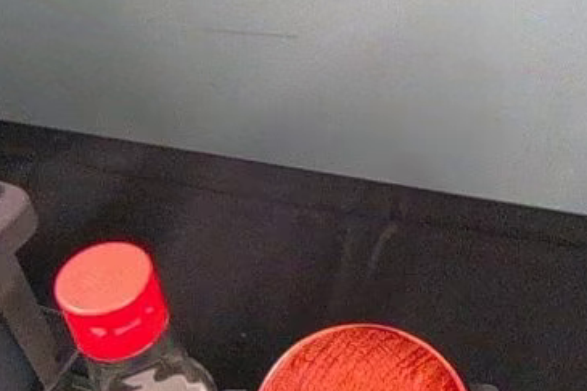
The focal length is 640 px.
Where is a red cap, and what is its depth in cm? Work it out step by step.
Location: (110, 298)
Endpoints: (92, 246), (129, 356)
Size in the image = √((129 − 92)² + (356 − 246)²) = 116 px
Actual size ≈ 3.5 cm
Depth = focal length × actual size / size in the image = 640 × 3.5 / 116 = 19.3 cm
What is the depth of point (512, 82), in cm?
72.9
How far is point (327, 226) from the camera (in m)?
0.45
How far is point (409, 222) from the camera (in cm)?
44.9
